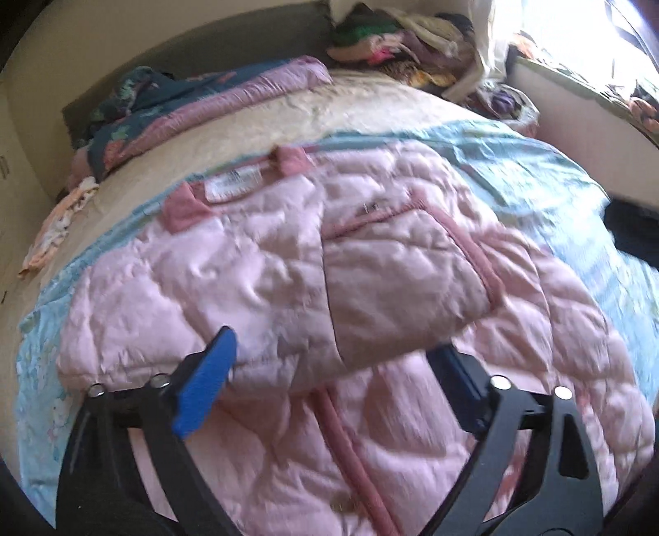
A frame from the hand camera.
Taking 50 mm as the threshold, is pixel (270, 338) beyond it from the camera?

yes

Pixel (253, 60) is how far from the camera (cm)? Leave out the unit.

122.9

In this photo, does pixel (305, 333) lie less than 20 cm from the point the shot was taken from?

yes

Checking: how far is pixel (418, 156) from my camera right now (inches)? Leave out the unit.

11.1

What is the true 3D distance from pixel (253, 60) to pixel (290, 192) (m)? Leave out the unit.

1.651

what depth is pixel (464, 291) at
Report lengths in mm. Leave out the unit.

92

